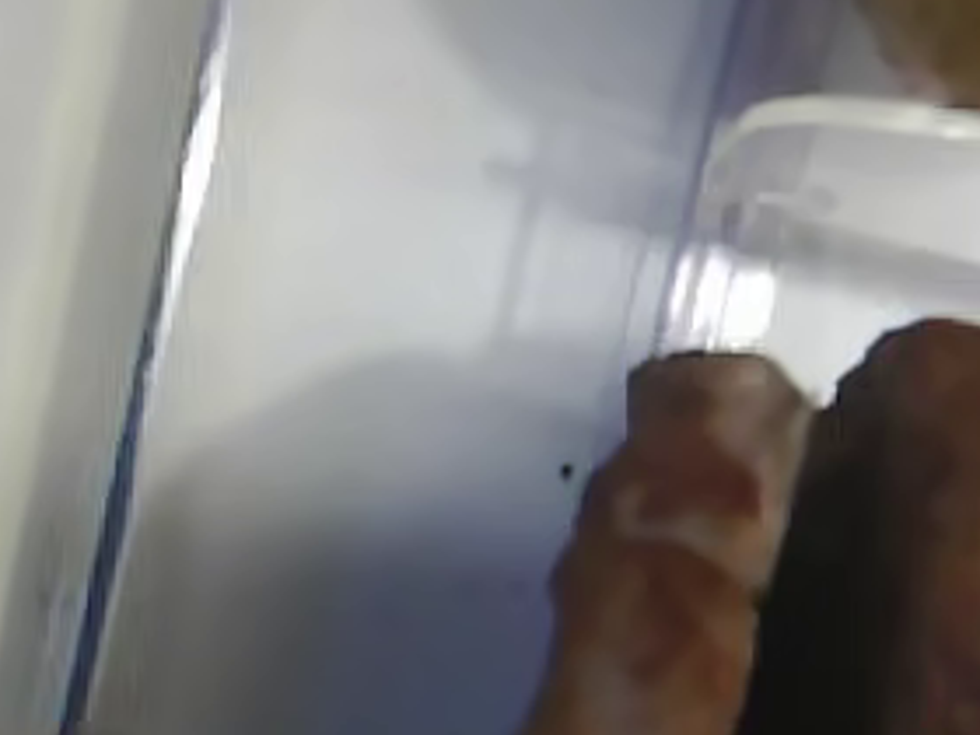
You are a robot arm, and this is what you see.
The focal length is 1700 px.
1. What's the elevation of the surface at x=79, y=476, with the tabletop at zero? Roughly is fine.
Its height is 0 inches.
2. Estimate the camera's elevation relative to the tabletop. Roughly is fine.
The camera is at 8 inches.
